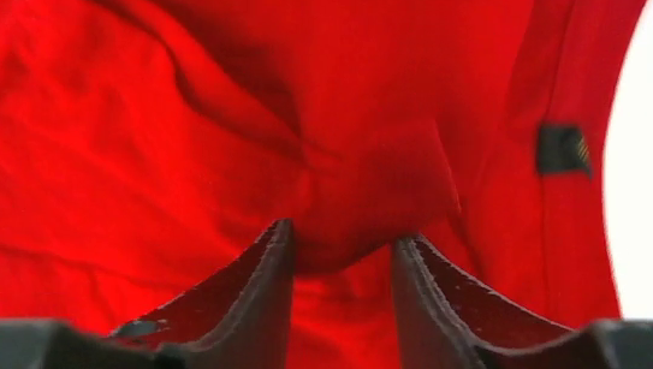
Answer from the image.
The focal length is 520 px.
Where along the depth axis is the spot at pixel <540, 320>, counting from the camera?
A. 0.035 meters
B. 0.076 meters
B.
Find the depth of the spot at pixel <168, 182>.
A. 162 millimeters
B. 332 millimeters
A.
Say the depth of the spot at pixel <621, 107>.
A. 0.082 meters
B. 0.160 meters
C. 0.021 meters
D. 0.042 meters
B.
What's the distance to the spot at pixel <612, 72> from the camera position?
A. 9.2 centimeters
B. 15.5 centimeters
B.
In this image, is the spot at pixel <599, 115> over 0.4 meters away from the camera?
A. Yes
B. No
B.
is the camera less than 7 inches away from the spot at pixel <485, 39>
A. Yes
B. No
A.
